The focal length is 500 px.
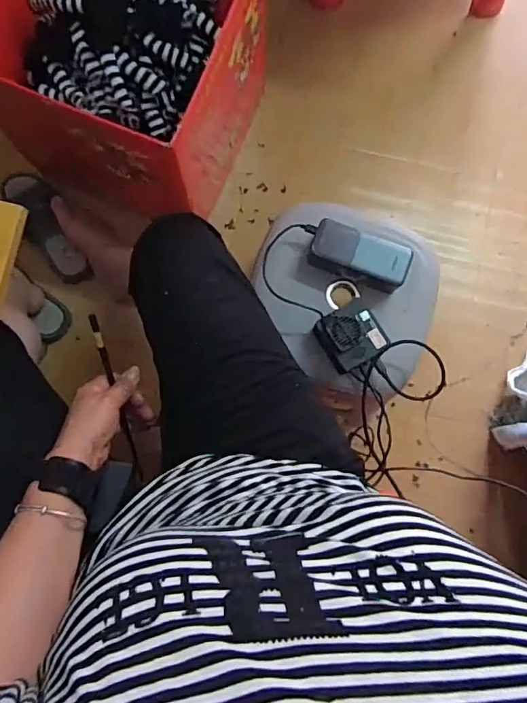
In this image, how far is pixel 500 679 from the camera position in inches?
9.16

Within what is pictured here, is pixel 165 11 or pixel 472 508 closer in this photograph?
pixel 165 11

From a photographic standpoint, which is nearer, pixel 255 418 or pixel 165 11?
pixel 255 418

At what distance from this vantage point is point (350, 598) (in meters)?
0.271

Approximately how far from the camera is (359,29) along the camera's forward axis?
1159mm

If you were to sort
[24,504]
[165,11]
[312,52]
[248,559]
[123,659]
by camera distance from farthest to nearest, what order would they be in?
[312,52]
[165,11]
[24,504]
[248,559]
[123,659]

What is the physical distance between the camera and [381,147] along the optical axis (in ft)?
3.515

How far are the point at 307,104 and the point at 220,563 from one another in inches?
42.35

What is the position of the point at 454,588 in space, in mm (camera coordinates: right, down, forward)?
(107, 132, 279)

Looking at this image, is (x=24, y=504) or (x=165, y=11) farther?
(x=165, y=11)

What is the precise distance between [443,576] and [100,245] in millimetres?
961

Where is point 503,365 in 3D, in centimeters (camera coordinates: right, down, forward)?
(50.3, 2.9, 104.6)

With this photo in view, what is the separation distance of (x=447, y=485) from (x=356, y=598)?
0.820m

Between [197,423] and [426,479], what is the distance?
25.42 inches

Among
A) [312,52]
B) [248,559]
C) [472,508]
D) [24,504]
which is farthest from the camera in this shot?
[312,52]

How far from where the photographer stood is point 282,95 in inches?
44.21

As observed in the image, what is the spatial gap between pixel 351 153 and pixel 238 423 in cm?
76.2

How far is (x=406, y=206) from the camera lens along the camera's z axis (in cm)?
107.1

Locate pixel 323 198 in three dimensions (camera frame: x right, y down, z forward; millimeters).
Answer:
(129, -328, 1070)

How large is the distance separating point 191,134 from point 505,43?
818 mm

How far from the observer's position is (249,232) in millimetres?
1059

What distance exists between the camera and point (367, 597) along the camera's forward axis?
10.73 inches

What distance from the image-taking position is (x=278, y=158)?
107.8cm
